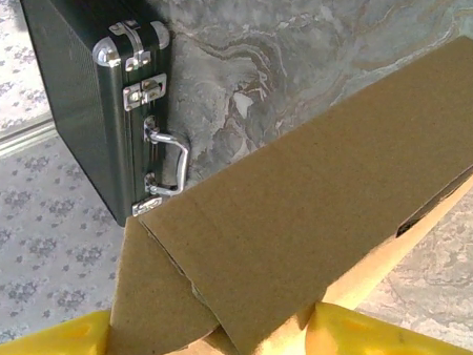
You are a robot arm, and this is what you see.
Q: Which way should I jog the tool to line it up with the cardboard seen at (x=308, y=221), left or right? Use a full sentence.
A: In the photo, the cardboard seen at (x=308, y=221) is found to the right of the gripper.
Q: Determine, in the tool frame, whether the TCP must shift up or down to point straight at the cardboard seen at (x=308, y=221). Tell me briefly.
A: It's up in the gripper's frame.
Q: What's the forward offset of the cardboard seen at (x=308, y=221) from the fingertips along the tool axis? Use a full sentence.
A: The gripper's remaining advance to be level with the cardboard seen at (x=308, y=221) is 13 mm.
